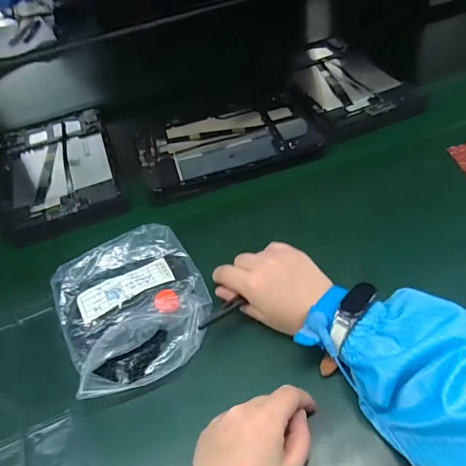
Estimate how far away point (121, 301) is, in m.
0.416
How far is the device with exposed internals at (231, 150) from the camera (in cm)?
58.2
